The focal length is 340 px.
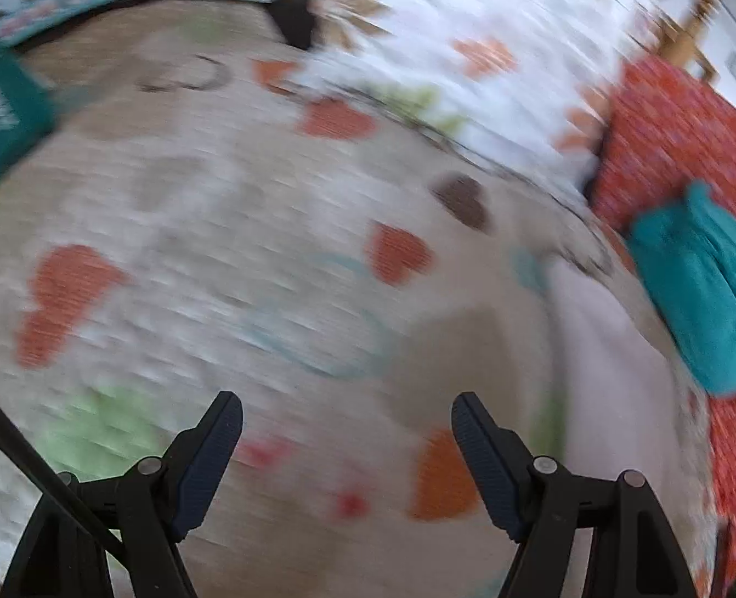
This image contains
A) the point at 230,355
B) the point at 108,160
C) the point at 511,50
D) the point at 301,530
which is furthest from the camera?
the point at 511,50

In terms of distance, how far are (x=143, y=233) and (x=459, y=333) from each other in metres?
0.238

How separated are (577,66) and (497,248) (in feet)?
0.884

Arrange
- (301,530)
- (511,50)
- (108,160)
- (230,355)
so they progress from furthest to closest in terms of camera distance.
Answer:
(511,50) → (108,160) → (230,355) → (301,530)

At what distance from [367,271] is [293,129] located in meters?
0.173

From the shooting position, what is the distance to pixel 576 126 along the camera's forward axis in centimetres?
32.4

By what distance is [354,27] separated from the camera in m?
0.310

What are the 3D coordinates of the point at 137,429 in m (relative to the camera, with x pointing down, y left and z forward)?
(0.067, 0.118, 0.134)

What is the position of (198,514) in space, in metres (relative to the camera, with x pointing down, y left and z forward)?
(0.054, 0.042, 0.063)

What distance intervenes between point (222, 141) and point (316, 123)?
103mm

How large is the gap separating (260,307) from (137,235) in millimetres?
104

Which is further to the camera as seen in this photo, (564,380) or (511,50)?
(511,50)

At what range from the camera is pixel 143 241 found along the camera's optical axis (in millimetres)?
188

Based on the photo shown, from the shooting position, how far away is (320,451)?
6.61 inches

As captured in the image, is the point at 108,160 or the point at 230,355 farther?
the point at 108,160

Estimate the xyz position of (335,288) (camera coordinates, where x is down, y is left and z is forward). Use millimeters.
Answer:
(-7, 22, 231)

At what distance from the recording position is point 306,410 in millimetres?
178

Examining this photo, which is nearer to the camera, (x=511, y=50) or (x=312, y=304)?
(x=312, y=304)

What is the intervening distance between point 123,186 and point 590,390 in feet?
1.275

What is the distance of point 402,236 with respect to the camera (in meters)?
0.278

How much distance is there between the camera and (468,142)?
1.191 feet

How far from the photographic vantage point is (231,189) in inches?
9.34

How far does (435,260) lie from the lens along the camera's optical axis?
27.6cm
